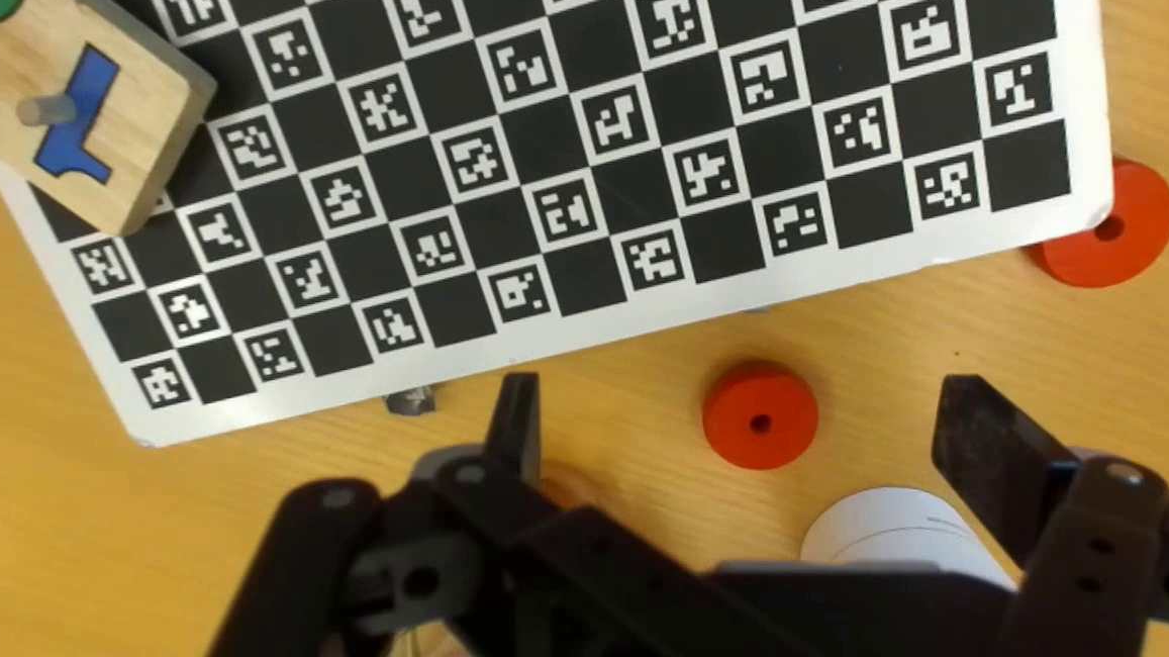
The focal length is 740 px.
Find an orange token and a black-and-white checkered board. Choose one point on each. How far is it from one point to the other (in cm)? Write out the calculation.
Orange token: pixel (762, 405), depth ≈ 23.7 cm
Black-and-white checkered board: pixel (569, 139), depth ≈ 20.0 cm
Gap across the image ≈ 9.8 cm
Depth gap = 23.7 − 20.0 = 3.7 cm
Distance = √(gap across the image² + depth gap²) = √(9.8² + 3.7²) = 10.5 cm
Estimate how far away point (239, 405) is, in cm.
23.4
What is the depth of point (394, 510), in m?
0.112
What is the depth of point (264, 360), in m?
0.229
